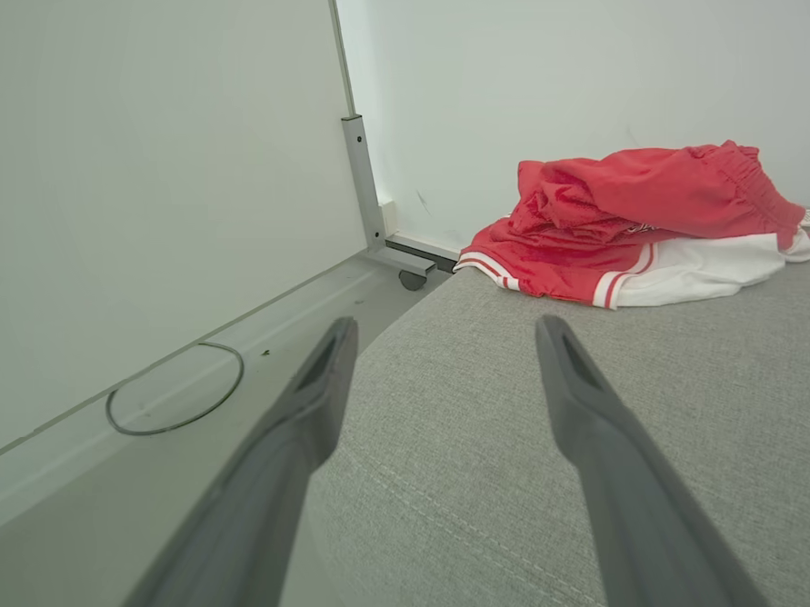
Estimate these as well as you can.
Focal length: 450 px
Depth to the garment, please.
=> Roughly 31.4 cm from the viewpoint.
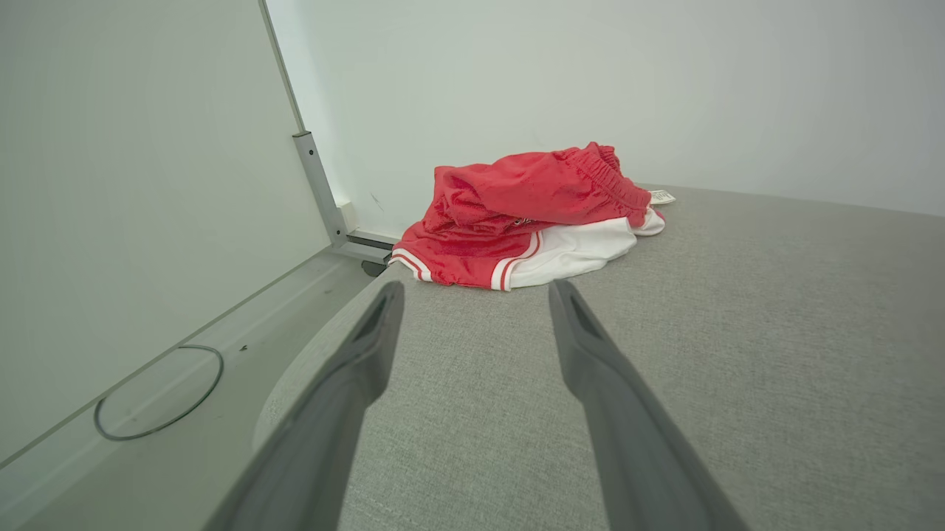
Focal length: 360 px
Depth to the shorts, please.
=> Roughly 30.3 cm from the viewpoint.
